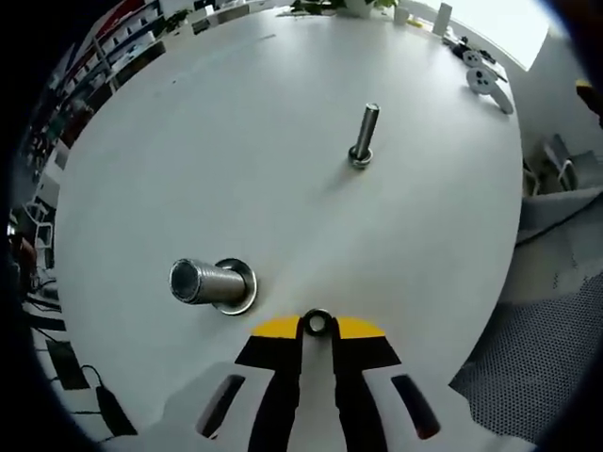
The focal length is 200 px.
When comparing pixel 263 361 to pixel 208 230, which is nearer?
pixel 263 361

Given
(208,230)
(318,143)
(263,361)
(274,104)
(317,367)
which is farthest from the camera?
(274,104)

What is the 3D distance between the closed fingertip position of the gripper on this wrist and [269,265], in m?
0.04

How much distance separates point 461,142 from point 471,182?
5.9 cm

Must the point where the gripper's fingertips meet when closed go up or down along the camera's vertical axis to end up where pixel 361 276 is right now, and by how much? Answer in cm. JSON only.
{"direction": "up", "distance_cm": 1.9}

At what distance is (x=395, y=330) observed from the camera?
0.394ft

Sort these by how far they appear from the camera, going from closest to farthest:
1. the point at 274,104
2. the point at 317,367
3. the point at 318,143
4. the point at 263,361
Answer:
1. the point at 263,361
2. the point at 317,367
3. the point at 318,143
4. the point at 274,104

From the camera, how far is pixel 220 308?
4.36 inches

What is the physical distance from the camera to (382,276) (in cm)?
13.2

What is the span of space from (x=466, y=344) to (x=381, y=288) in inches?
4.03

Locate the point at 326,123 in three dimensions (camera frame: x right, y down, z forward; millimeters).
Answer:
(12, -104, 176)

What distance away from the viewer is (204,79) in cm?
22.4

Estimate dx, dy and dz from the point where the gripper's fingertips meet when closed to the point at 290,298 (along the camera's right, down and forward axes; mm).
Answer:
(-13, -4, 4)

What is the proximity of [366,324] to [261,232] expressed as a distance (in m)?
0.10

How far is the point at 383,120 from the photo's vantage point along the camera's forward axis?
0.18 meters

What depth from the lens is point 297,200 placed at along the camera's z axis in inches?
5.91

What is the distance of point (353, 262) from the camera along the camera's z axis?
5.34 inches

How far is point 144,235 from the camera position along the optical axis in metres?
0.14

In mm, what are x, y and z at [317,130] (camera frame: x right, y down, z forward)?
(3, -95, 173)

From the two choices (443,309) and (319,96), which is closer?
(443,309)

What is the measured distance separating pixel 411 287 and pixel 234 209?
0.15 metres

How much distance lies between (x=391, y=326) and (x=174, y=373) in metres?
0.18

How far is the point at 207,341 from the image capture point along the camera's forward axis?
0.12 m

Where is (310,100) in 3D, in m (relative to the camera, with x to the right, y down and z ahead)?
(-0.004, -0.145, 0.189)

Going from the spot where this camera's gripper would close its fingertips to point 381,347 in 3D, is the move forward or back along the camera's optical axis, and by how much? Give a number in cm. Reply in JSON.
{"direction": "back", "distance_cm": 5.4}

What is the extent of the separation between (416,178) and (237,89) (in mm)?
243

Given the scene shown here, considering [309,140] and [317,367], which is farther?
[309,140]
